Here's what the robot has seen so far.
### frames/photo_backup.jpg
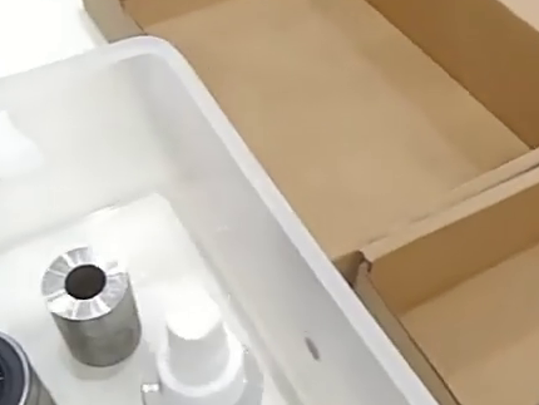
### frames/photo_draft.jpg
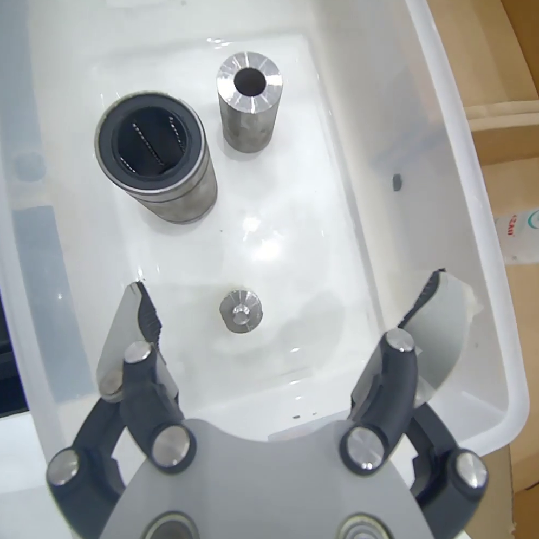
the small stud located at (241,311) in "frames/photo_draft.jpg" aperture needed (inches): 0.9
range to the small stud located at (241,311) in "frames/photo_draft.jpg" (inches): 5.6
